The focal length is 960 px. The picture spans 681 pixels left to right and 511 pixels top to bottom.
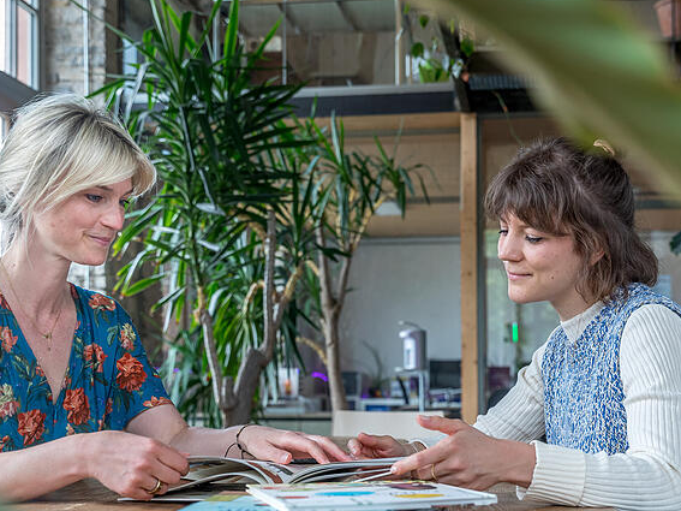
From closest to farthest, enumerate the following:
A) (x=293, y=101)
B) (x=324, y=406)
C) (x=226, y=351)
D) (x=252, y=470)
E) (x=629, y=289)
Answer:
1. (x=252, y=470)
2. (x=629, y=289)
3. (x=226, y=351)
4. (x=293, y=101)
5. (x=324, y=406)

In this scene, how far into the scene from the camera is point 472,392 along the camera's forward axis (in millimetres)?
6858

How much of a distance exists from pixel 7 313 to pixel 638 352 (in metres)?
1.16

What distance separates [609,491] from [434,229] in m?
12.2

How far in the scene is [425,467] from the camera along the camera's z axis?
130cm

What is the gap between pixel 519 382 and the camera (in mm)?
2068

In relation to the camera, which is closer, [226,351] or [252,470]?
[252,470]

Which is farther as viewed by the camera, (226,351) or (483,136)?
(483,136)

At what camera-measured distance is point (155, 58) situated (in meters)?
4.21

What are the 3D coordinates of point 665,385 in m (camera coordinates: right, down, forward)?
(0.49, 0.20, 1.45)

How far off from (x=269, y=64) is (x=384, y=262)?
5.90 meters

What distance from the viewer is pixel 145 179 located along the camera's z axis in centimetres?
215

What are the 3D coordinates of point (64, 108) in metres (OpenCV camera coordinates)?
(-0.59, -0.31, 2.02)

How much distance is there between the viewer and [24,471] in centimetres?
137

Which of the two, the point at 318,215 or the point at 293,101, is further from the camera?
the point at 293,101

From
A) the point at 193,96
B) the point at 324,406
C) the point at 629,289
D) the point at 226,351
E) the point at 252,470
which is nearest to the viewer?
the point at 252,470

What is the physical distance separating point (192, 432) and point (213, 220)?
240 centimetres

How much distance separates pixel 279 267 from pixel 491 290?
97.7 inches

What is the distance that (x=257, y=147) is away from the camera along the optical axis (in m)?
4.28

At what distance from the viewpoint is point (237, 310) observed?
489cm

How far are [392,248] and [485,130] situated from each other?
7108 millimetres

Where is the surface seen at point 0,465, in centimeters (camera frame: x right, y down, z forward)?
(-50, 31, 139)

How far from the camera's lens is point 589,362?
171cm
